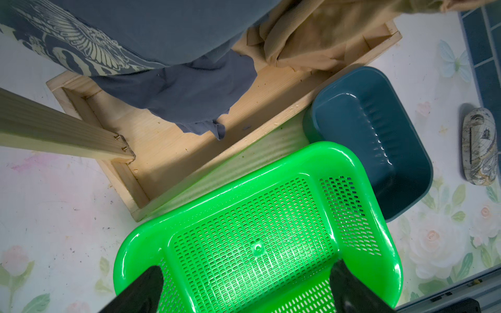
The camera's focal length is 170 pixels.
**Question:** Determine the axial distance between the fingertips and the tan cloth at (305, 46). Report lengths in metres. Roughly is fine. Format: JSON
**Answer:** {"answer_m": 0.27}

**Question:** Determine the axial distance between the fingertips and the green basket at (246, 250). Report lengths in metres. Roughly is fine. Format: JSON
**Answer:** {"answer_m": 0.17}

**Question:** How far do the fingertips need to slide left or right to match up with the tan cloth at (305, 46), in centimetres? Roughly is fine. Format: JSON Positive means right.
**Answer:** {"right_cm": 10}

